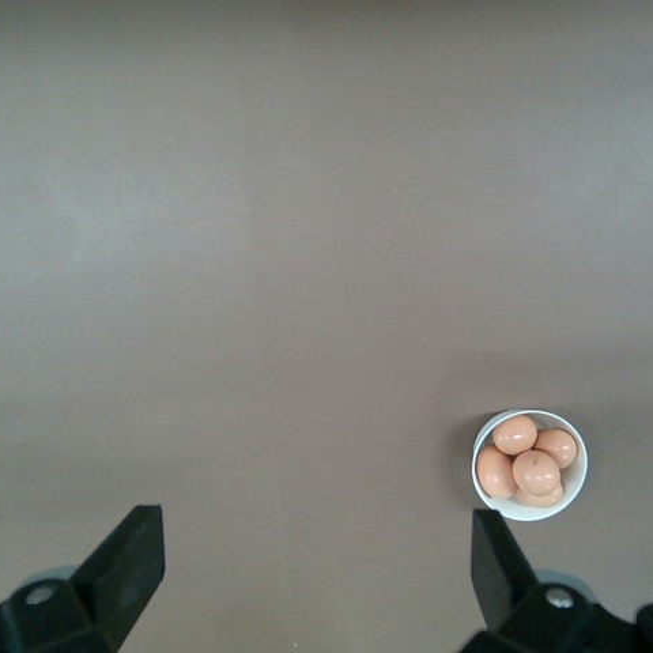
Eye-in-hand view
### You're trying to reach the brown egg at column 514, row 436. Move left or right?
right

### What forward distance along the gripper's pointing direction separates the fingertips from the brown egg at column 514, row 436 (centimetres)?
35.6

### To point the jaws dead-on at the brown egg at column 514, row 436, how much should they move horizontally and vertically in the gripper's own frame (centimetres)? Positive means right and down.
(17.3, 9.0)

